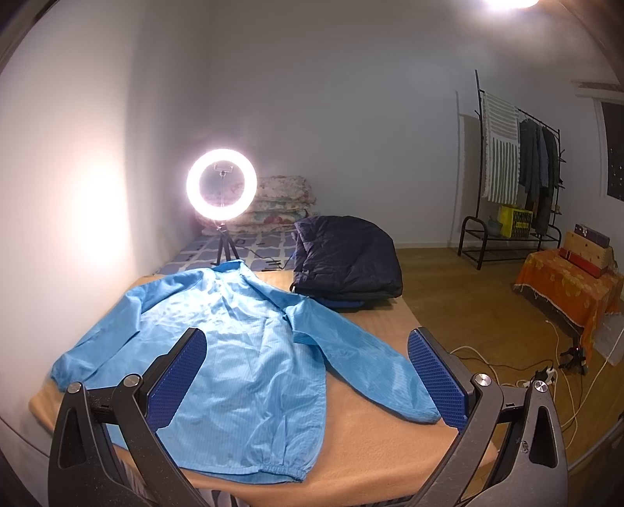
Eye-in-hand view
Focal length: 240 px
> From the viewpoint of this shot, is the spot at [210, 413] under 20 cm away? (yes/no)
no
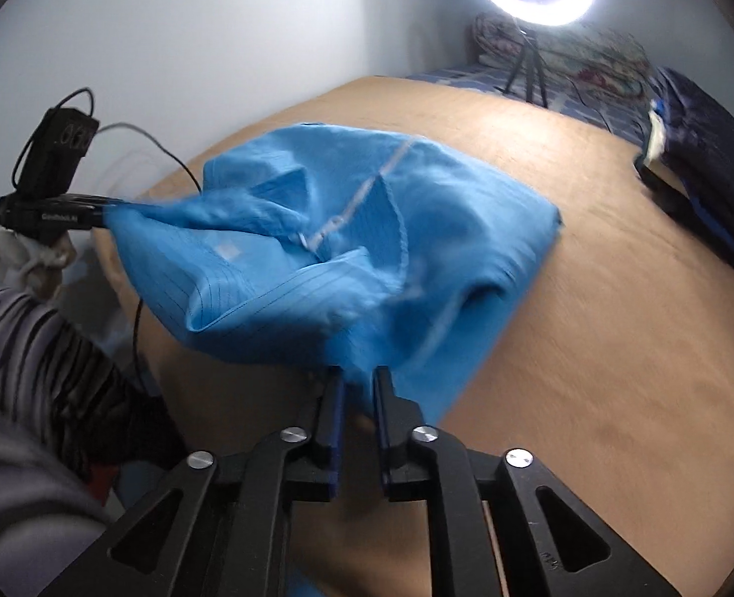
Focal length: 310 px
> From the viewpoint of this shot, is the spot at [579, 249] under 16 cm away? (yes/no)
no
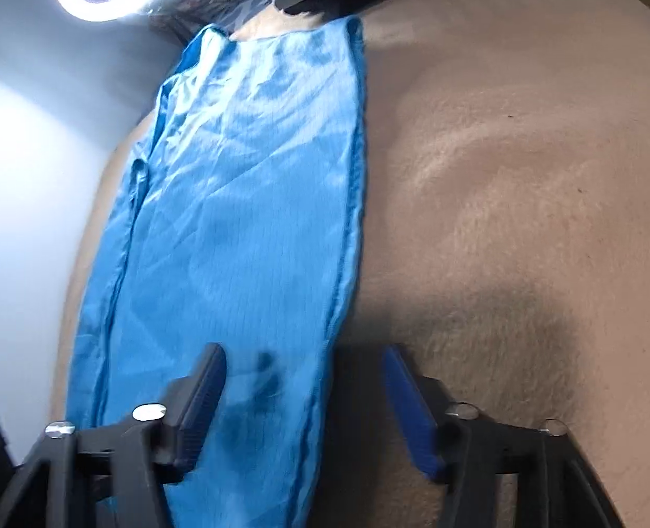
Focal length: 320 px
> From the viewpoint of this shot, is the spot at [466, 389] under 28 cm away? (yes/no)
yes
